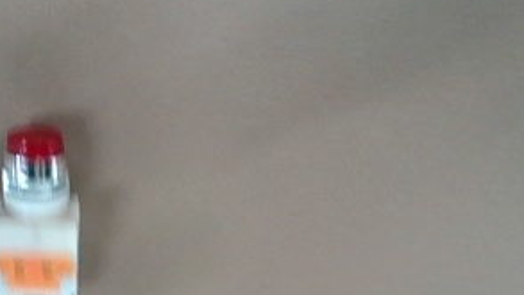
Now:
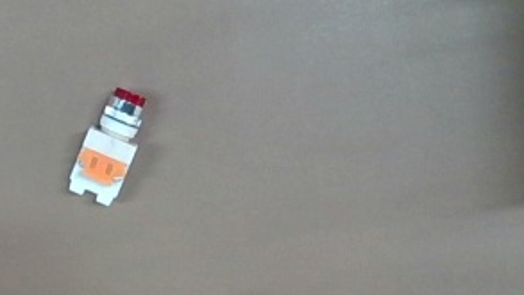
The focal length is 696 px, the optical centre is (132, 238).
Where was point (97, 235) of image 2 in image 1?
out of view
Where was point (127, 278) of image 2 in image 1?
out of view
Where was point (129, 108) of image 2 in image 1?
[40, 167]
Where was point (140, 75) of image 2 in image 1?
[40, 92]
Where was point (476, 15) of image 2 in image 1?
out of view
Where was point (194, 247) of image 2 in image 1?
out of view
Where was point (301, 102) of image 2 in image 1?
[325, 40]
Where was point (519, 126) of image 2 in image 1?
out of view
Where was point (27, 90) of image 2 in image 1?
out of view
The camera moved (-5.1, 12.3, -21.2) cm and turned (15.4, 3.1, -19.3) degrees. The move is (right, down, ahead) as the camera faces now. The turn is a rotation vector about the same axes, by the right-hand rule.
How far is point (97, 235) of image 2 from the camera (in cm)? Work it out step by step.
Match in image 1: out of view, so can't triangulate
Depth by eye ≈ 53.3 cm
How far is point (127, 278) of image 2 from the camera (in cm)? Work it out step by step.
Match in image 1: out of view, so can't triangulate
Depth by eye ≈ 53.9 cm
